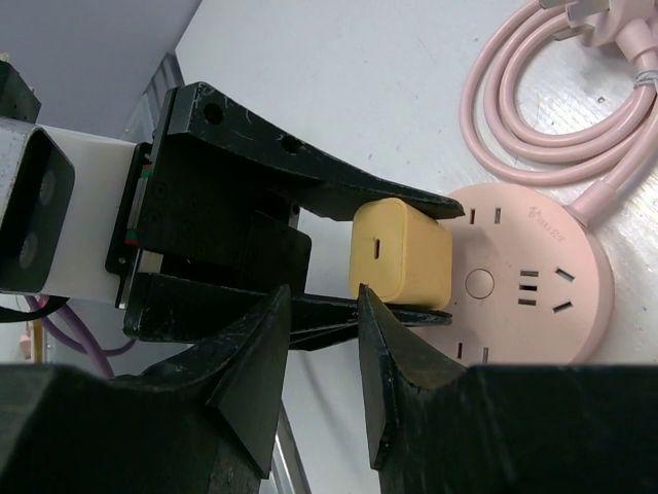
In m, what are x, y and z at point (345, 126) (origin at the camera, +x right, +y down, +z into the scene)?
(0.007, -0.092, 0.314)

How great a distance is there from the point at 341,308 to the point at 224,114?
8.5cm

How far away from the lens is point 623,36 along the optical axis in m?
0.174

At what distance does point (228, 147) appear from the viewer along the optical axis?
147 mm

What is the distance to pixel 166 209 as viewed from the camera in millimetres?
143

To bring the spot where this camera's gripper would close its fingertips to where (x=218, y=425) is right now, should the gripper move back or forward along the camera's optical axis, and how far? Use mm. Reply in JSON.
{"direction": "back", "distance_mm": 83}

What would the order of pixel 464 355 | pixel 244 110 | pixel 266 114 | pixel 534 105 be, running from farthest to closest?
pixel 266 114 → pixel 534 105 → pixel 464 355 → pixel 244 110

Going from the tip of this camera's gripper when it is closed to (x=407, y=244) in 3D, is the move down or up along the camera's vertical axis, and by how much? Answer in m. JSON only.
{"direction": "up", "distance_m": 0.019}

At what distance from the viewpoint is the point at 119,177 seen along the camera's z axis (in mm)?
145

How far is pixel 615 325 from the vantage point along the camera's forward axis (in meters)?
0.177

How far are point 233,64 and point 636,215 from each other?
42.1 centimetres

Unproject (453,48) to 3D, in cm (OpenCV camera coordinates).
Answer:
(7.5, -12.6, 25.9)

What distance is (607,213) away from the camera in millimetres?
186

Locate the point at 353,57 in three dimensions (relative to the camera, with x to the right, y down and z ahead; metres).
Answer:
(0.013, -0.150, 0.322)

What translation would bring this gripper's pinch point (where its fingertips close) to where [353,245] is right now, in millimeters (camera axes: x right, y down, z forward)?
(12, -18, 25)

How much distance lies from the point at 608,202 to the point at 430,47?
0.523 ft

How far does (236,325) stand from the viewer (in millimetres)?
104

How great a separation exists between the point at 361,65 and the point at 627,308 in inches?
9.60

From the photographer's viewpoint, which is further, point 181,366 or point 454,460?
point 181,366

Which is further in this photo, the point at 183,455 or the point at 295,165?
the point at 295,165

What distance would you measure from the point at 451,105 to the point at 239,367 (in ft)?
0.741

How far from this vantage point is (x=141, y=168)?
14.8 centimetres

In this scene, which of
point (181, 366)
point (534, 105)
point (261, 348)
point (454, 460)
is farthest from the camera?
point (534, 105)

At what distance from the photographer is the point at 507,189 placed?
192 mm

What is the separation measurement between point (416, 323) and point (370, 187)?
5.9 centimetres

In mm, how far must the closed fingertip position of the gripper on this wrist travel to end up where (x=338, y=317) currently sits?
15

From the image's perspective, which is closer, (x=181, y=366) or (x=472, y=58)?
(x=181, y=366)
